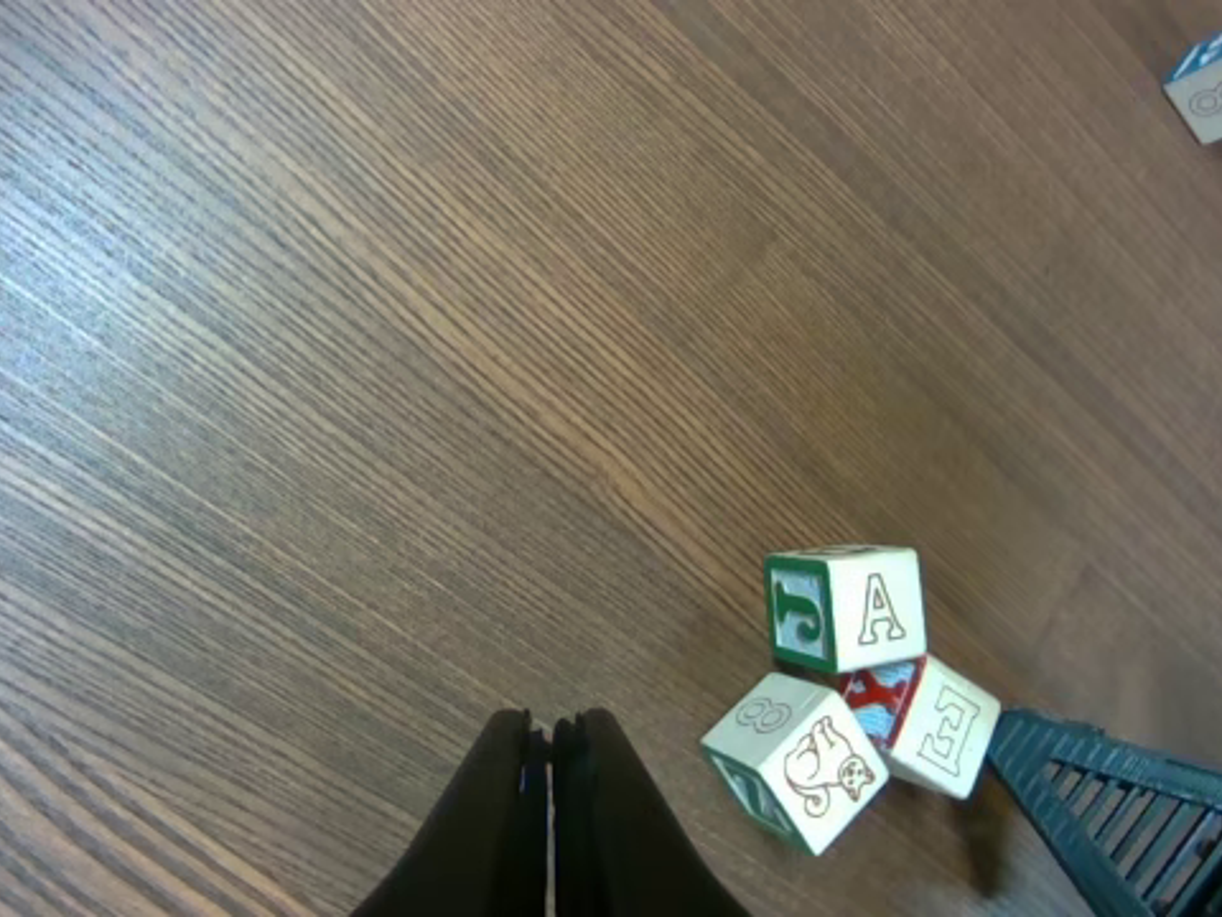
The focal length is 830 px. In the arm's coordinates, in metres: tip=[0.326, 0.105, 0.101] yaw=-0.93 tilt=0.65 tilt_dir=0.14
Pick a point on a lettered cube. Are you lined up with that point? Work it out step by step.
Lettered cube: at (790, 750)
Spot straight below the gripper: (396, 642)
Error right in the image ≈ 0.093 m
Error up in the image ≈ -0.026 m
Image right, in the arm's axes = (cos(yaw), sin(yaw)) = (cos(-0.93), sin(-0.93)) = (0.598, -0.802)
Image up, in the arm's axes = (-sin(yaw), cos(yaw)) = (0.802, 0.598)
Move = error right × image right + error up × image up = 0.093 × (0.598, -0.802) + (-0.026) × (0.802, 0.598) = (0.035, -0.090) m
New position = tip + move = (0.326, 0.105) + (0.035, -0.090) = (0.361, 0.015) m
Distance to move = √(0.035² + (-0.090)²) = 0.097 m
Lined up (within 0.02 m)? 0.097 ≥ 0.02, so no
